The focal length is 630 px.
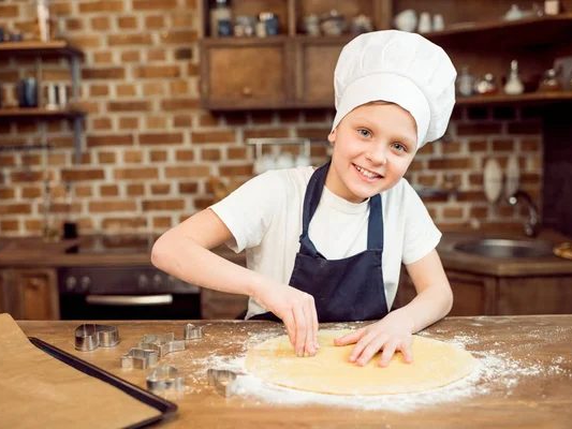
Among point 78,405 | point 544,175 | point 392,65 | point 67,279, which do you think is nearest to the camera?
point 78,405

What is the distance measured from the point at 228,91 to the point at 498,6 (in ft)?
4.38

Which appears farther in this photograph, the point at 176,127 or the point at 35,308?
the point at 176,127

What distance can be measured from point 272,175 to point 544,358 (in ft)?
2.54

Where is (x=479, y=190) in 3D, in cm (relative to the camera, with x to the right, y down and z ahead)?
(96, -12, 317)

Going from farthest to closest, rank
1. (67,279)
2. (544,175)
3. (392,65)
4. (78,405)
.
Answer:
(544,175) > (67,279) > (392,65) > (78,405)

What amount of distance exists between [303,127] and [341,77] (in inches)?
67.0

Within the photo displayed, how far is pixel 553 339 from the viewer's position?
1.24 metres

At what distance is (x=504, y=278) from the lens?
2.31 m

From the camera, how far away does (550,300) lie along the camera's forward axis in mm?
2338

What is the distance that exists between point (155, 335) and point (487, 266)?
1497mm

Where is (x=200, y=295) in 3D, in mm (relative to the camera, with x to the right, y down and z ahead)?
(-359, 338, 2634)

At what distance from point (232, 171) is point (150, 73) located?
2.05ft

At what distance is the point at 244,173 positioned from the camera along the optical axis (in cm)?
318

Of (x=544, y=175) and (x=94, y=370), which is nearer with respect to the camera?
(x=94, y=370)

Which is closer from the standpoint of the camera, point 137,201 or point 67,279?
point 67,279

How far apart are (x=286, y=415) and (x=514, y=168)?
251 centimetres

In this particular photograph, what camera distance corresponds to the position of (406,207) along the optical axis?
1632 mm

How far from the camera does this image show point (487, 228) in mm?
3173

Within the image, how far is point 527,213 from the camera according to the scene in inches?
124

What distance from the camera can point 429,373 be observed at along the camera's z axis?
1.04 meters

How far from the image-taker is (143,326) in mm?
1318

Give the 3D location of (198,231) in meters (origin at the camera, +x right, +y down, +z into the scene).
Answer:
(-0.20, 0.04, 1.42)
